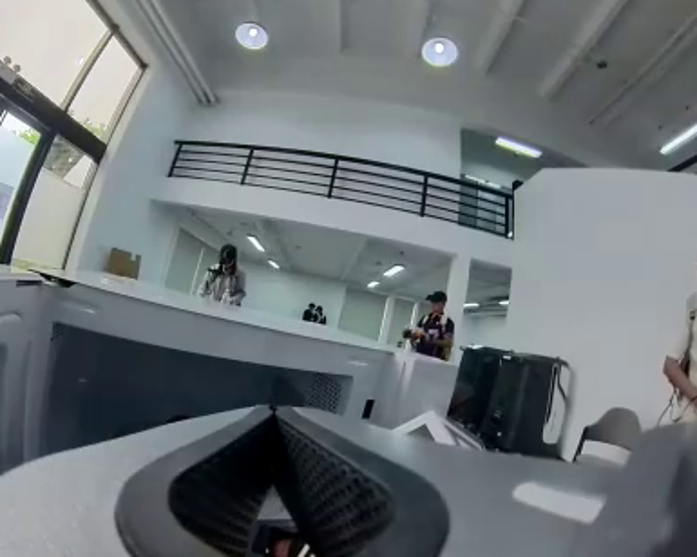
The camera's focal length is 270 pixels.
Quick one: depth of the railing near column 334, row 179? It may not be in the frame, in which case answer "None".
413 cm.
